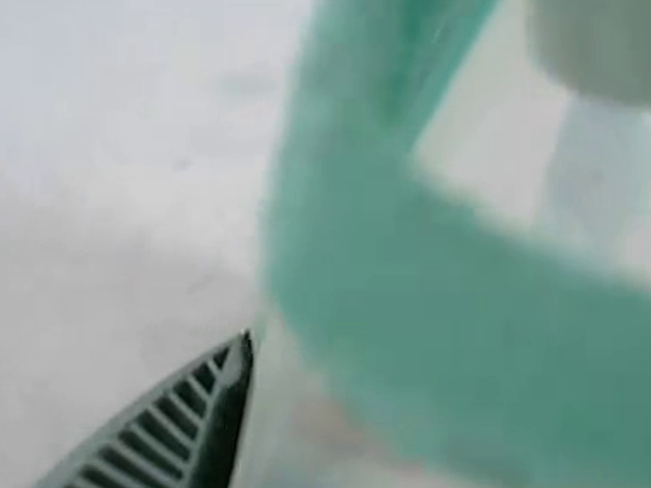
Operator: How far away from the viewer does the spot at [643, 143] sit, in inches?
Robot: roughly 11.5 inches
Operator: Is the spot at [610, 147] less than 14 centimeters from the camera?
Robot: no
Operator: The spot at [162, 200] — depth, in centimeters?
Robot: roughly 28.3 centimeters
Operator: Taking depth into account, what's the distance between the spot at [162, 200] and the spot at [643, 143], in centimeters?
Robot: roughly 17.9 centimeters
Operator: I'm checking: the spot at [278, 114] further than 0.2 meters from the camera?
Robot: yes
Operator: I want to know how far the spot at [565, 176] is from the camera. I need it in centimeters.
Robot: roughly 27.8 centimeters
